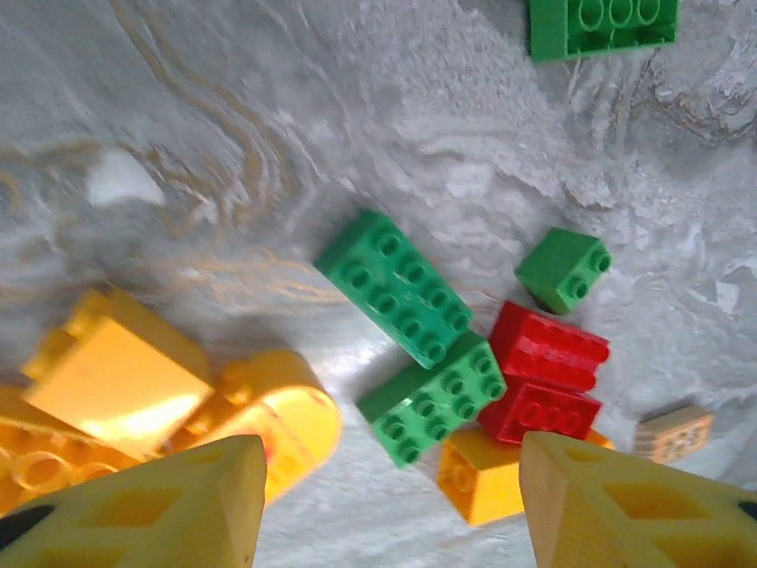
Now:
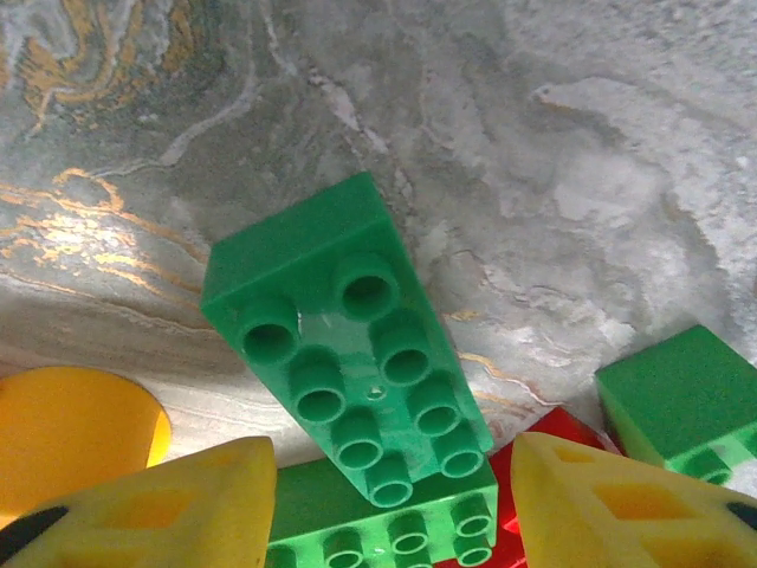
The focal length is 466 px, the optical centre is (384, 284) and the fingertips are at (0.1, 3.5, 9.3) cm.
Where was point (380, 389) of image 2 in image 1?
[411, 297]
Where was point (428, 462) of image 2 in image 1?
[447, 333]
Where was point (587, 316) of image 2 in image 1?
[493, 242]
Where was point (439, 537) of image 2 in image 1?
[471, 388]
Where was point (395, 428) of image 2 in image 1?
[425, 317]
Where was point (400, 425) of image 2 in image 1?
[426, 314]
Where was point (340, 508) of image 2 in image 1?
[414, 384]
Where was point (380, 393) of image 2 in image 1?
[411, 299]
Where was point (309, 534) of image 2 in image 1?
[403, 401]
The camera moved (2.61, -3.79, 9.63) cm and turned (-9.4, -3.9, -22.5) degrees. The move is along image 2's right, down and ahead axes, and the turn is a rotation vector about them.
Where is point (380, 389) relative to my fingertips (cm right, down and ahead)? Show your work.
Same point in image 1: (411, 297)
Lens distortion: small
Without the rotation = (411, 297) rotated by (9.4, 3.9, 22.5) degrees = (450, 238)
Shift in y = 238 − 389 = -151 px
Pixels from centre = 238 − 284 = -46 px
Depth = (focal length × move down − pixels from centre × move ahead) / shift = (466 × (-3.79) − (-46) × 9.63) / (-151) = (-1766.14 − (-442.98)) / (-151) = -1323.16 / (-151) = 8.8 cm
Right of the camera = (x − centre x) × depth / focal length = (380 − 384) × 8.8 / 466 = -0.1 cm
Down from the camera = (y − centre y) × depth / focal length = (389 − 284) × 8.8 / 466 = 2.0 cm
From the fingertips = (right, down, depth) − fingertips = (-0.1, 2.0, 8.8) − (0.1, 3.5, 9.3) = (-0.2, -1.5, -0.5) cm
Between the fingers? maybe
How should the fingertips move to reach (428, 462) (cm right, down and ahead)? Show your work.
Same point in image 1: (447, 333)
Lens distortion: small
Without the rotation = (447, 333) rotated by (9.4, 3.9, 22.5) degrees = (469, 285)
Shift in y = 285 − 462 = -177 px
Pixels from centre = 285 − 284 = 1 px
Depth = (focal length × move down − pixels from centre × move ahead) / shift = (466 × (-3.79) − 1 × 9.63) / (-177) = (-1766.14 − 9.63) / (-177) = -1775.77 / (-177) = 10.0 cm
Right of the camera = (x − centre x) × depth / focal length = (428 − 384) × 10.0 / 466 = 0.9 cm
Down from the camera = (y − centre y) × depth / focal length = (462 − 284) × 10.0 / 466 = 3.8 cm
From the fingertips = (right, down, depth) − fingertips = (0.9, 3.8, 10.0) − (0.1, 3.5, 9.3) = (0.8, 0.3, 0.7) cm
Between the fingers? maybe
